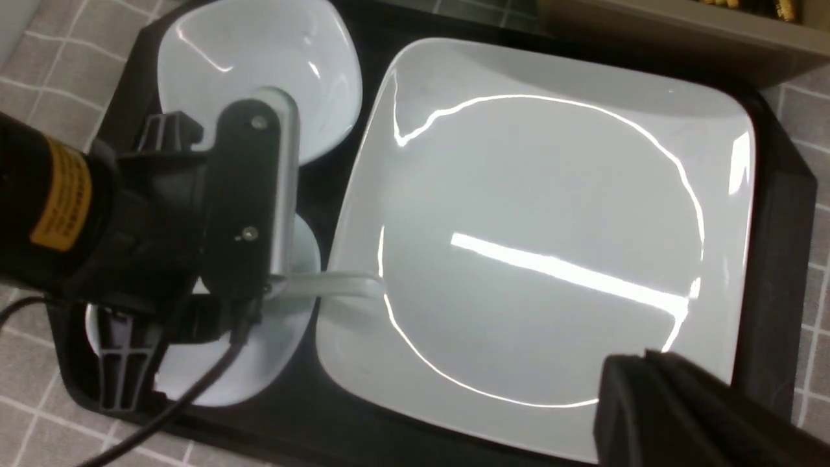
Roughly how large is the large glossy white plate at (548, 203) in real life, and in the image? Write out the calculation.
Real size ≈ 24.2 cm
Edges: (341, 214), (742, 292)
Size in the image = √((742 − 341)² + (292 − 214)²) = 409 px
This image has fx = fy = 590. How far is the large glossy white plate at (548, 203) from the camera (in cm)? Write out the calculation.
Distance from the camera = focal length × real size / size in the image = 590 × 24.2 / 409 = 34.9 cm
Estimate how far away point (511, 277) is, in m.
0.360
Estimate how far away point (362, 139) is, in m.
0.385
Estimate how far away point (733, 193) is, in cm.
35.8
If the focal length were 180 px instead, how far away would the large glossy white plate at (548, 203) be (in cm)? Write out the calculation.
Distance from the camera = focal length × real size / size in the image = 180 × 24.2 / 409 = 10.7 cm
